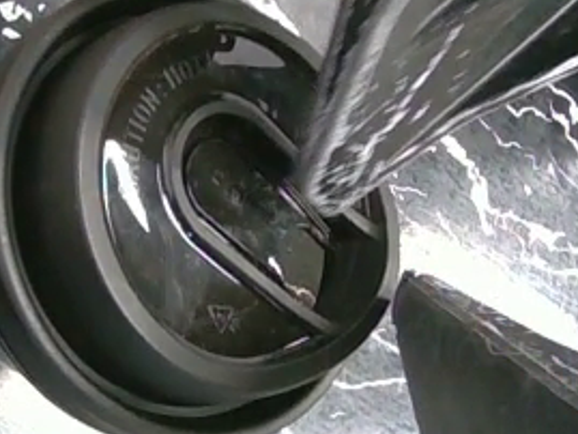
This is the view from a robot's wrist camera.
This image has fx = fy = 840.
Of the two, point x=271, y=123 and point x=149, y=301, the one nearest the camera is point x=149, y=301.
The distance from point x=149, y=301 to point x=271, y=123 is 1.7 in.
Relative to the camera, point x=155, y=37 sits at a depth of 5.7 in.
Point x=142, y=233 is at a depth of 5.4 in.
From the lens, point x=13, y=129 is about 5.2 in away.
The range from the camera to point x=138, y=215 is 5.4 in.
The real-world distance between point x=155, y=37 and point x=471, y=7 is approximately 2.1 in.
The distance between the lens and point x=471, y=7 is 5.1 in.
